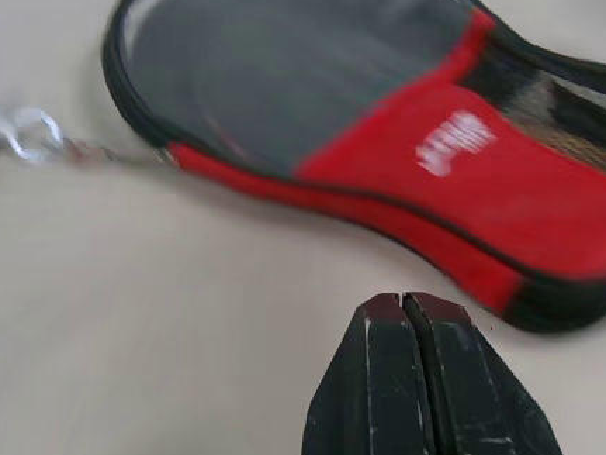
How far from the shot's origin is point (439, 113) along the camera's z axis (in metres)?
0.218

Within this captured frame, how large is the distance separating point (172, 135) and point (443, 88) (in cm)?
11.0

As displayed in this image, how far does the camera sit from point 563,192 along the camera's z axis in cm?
19.3

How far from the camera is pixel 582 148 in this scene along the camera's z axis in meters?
0.214

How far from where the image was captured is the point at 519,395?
0.065m

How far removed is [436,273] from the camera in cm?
19.3

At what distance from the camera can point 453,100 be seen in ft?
0.729

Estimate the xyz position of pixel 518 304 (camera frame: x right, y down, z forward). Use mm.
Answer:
(72, 26, 177)

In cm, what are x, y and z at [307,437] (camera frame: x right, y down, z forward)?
(0.1, 2.6, 6.7)

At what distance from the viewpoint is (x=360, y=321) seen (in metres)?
0.078

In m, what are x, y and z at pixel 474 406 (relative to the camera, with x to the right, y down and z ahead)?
(0.020, 0.021, 0.062)

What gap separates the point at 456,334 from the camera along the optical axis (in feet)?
0.239

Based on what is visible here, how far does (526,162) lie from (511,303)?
0.186ft

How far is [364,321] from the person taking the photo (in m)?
0.077
